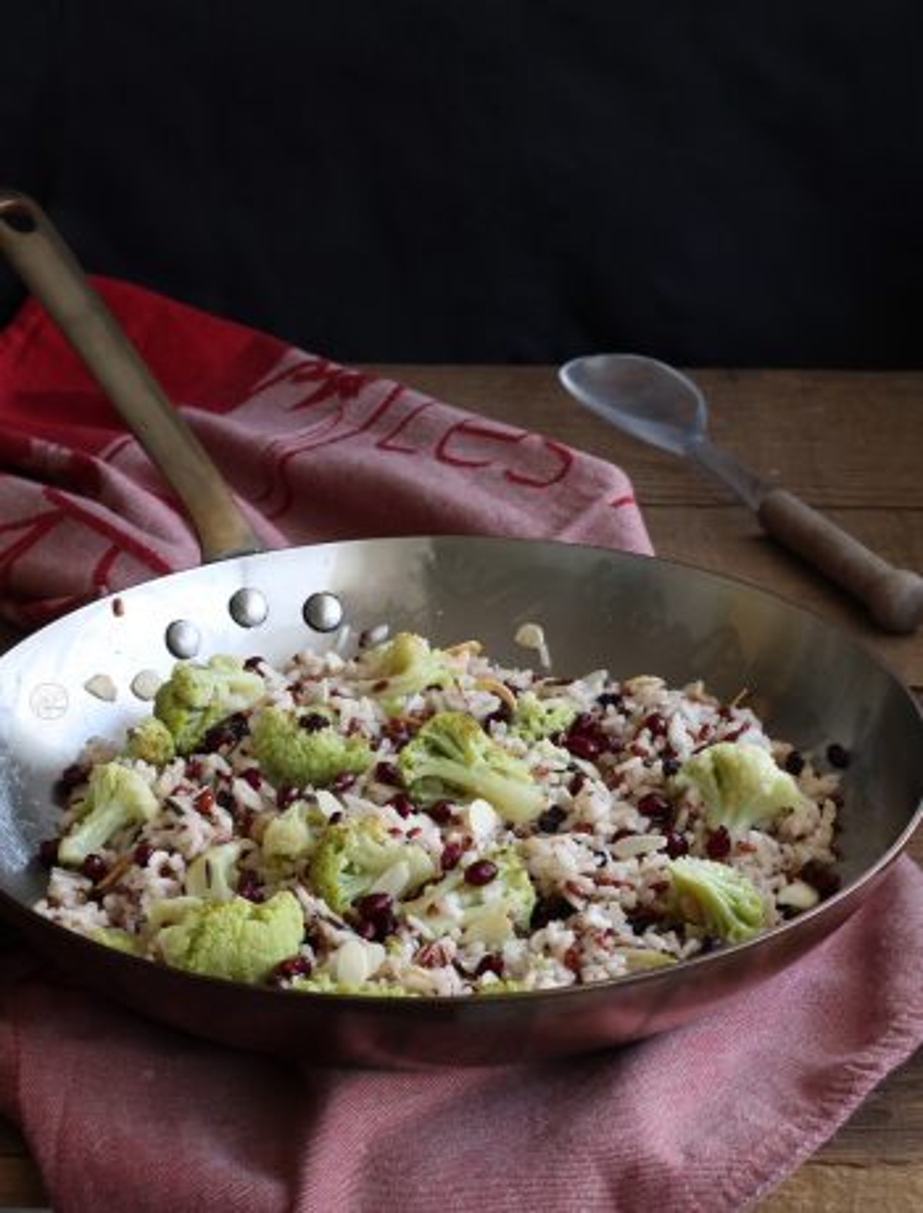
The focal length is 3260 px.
Judging from the image, the green romanesco floret near (x=236, y=937) is about 37 millimeters long.
Out of the spoon bowl near (x=639, y=399) and the green romanesco floret near (x=236, y=937), closest to the camera is the green romanesco floret.
The cooked rice dish near (x=433, y=824) sits 916 millimeters from the camera.
Measured along its longest side, the cooked rice dish near (x=433, y=824) is about 221 millimeters.
